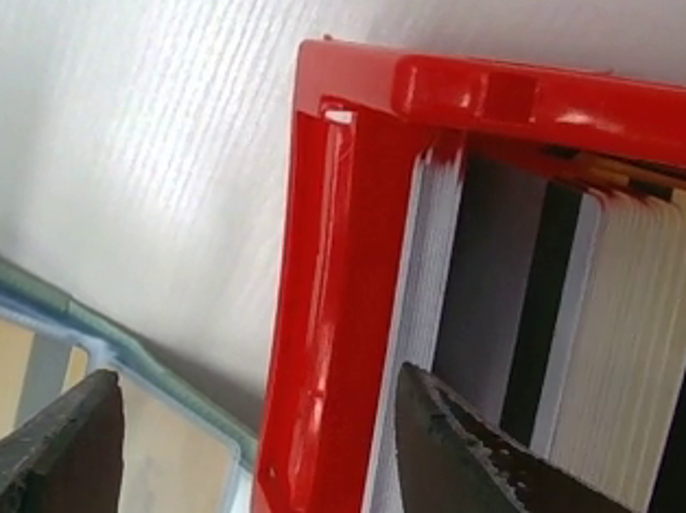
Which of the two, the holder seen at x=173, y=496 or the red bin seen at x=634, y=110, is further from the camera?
holder
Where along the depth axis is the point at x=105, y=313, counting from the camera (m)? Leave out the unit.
0.258
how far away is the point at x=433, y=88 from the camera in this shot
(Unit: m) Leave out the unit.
0.123
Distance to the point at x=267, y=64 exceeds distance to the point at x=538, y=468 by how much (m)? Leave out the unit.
0.122
